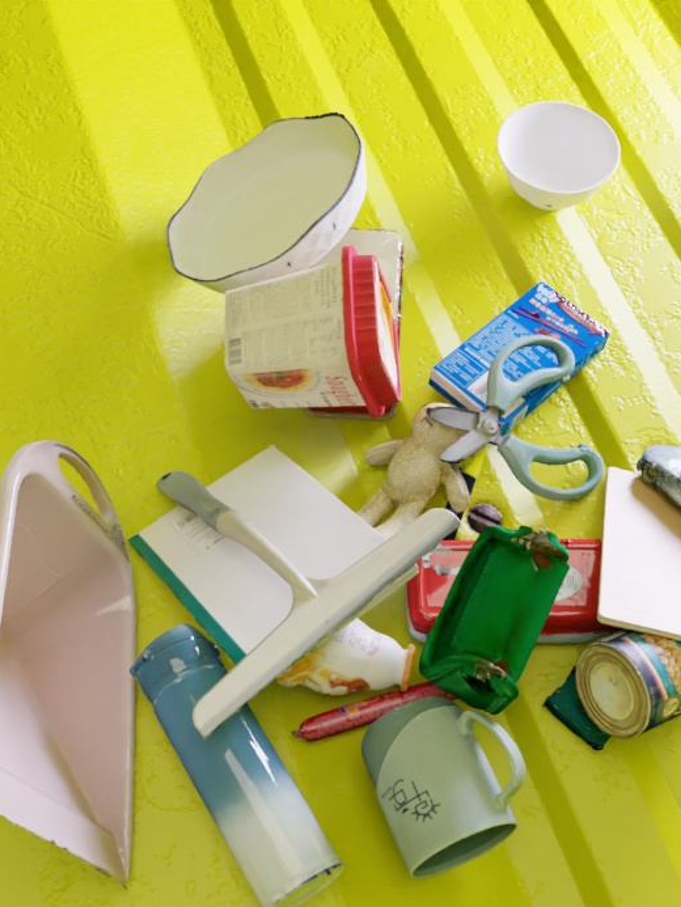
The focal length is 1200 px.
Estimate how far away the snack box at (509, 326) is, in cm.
107.3
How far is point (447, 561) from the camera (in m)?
0.943
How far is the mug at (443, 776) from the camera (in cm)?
85.6
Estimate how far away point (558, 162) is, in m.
1.135
